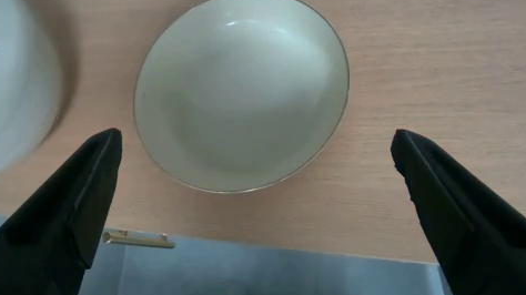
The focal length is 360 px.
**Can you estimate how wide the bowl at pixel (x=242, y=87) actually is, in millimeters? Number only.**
153

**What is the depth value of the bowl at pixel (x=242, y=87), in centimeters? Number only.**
28.9

